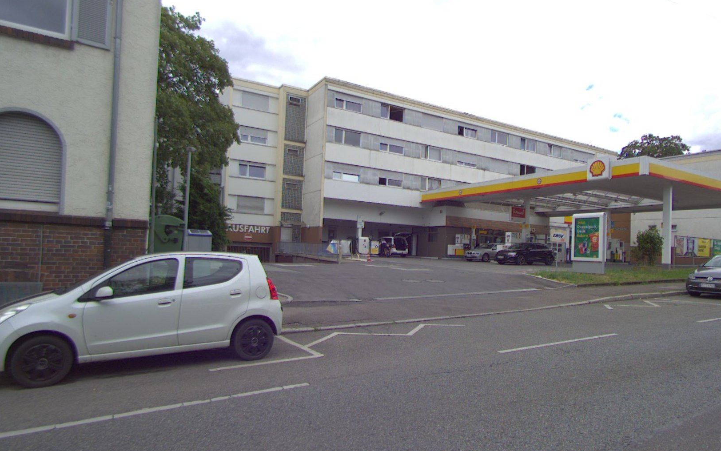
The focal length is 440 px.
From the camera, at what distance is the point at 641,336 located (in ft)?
23.6

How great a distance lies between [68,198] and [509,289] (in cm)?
1169

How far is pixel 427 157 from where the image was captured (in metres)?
38.4

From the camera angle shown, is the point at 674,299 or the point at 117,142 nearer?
the point at 117,142

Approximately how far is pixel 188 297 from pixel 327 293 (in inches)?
236

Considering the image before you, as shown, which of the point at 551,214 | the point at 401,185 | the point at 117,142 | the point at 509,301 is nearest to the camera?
the point at 117,142

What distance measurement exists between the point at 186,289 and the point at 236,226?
30.0 meters

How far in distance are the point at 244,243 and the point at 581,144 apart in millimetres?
38195

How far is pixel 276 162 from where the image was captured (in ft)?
117

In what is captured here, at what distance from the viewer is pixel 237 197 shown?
34812mm

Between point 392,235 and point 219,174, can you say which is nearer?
point 219,174

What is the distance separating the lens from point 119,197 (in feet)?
28.8

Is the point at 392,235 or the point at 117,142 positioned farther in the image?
the point at 392,235

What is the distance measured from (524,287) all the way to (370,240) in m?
20.4

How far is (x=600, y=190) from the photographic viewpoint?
31.8m

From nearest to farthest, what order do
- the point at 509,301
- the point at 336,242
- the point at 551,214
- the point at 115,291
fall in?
1. the point at 115,291
2. the point at 509,301
3. the point at 336,242
4. the point at 551,214

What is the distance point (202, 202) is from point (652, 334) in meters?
24.6

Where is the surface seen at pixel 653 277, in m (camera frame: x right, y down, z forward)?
(12.50, 2.12, 18.26)

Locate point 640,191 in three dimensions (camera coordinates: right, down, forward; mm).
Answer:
(19264, -2239, 29674)

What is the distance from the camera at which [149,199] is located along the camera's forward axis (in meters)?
9.54

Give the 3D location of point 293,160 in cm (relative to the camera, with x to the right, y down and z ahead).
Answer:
(-549, -509, 3620)

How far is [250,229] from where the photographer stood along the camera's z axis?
35.1 metres

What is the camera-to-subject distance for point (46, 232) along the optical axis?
26.9ft
